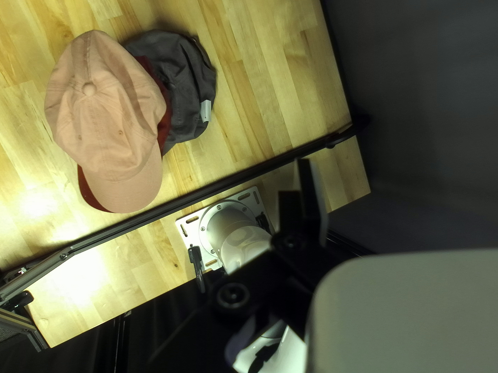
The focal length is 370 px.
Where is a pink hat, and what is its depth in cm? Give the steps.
Position in the image: (104, 97)
Endpoints: (67, 152), (158, 88)
Apparent size = √((158 − 67)² + (152 − 88)²) = 111 px
Actual size ≈ 16.6 cm
Depth = focal length × actual size / apparent size = 370 × 16.6 / 111 = 55.3 cm
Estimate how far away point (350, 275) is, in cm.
7.4
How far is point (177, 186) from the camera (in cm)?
71.0
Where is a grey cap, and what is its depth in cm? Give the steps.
Position in the image: (173, 51)
Endpoints: (158, 30), (198, 136)
Apparent size = √((198 − 158)² + (136 − 30)²) = 113 px
Actual size ≈ 18.7 cm
Depth = focal length × actual size / apparent size = 370 × 18.7 / 113 = 61.2 cm
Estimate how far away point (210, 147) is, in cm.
71.9
